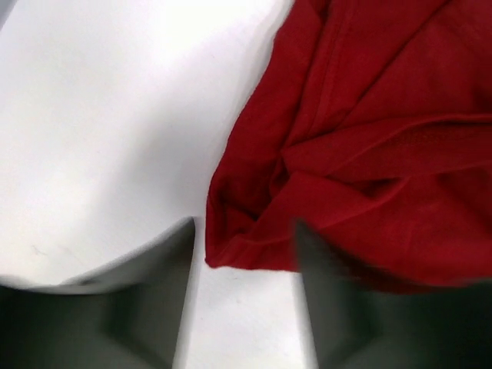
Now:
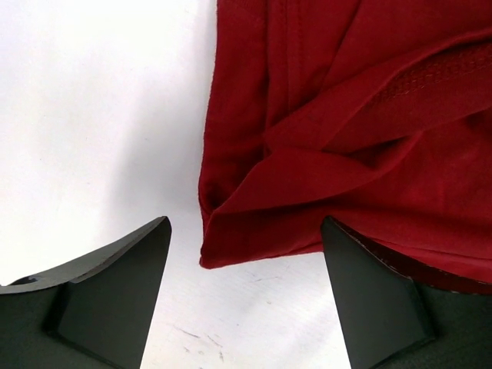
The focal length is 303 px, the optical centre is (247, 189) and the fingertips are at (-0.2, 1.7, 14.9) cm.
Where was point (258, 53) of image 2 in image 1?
[297, 84]
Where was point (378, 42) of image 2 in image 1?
[390, 103]
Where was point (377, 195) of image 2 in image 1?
[362, 223]
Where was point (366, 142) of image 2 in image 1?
[366, 176]
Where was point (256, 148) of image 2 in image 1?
[270, 161]
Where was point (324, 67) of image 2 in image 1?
[345, 110]
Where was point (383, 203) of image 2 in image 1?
[365, 230]
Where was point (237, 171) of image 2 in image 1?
[250, 176]
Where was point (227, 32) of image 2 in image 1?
[278, 60]
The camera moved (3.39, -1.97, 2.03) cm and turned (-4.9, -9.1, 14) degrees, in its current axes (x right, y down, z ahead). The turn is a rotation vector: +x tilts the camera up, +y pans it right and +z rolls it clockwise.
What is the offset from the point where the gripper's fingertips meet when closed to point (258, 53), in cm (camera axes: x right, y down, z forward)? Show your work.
Match in image 1: (297, 84)
Lens distortion: small
Without the rotation = (297, 84) rotated by (4.9, 9.1, -14) degrees = (318, 34)
Disparity in x = 318 − 258 = 60 px
Pixels from centre = 318 − 247 = 71 px
Depth = (focal length × move right − pixels from centre × move ahead) / disparity = (303 × 3.39 − 71 × 2.03) / 60 = (1027.17 − 144.13) / 60 = 883.04 / 60 = 14.7 cm
Right of the camera = (x − centre x) × depth / focal length = (258 − 247) × 14.7 / 303 = 0.5 cm
Down from the camera = (y − centre y) × depth / focal length = (53 − 189) × 14.7 / 303 = -6.6 cm
Offset = (right, down, depth) − fingertips = (0.5, -6.6, 14.7) − (-0.2, 1.7, 14.9) = (0.7, -8.3, -0.2) cm
If I closed now, would that point be between the fingertips? no
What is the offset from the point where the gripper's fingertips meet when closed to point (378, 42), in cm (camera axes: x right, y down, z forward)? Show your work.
Match in image 1: (390, 103)
Lens distortion: small
Without the rotation = (390, 103) rotated by (4.9, 9.1, -14) degrees = (427, 22)
Disparity in x = 427 − 378 = 49 px
Pixels from centre = 427 − 247 = 180 px
Depth = (focal length × move right − pixels from centre × move ahead) / disparity = (303 × 3.39 − 180 × 2.03) / 49 = (1027.17 − 365.4) / 49 = 661.77 / 49 = 13.5 cm
Right of the camera ≈ 6.0 cm
Down from the camera ≈ -6.7 cm
Offset = (right, down, depth) − fingertips = (6.0, -6.7, 13.5) − (-0.2, 1.7, 14.9) = (6.2, -8.4, -1.4) cm
If I closed now, would that point be between the fingertips? no
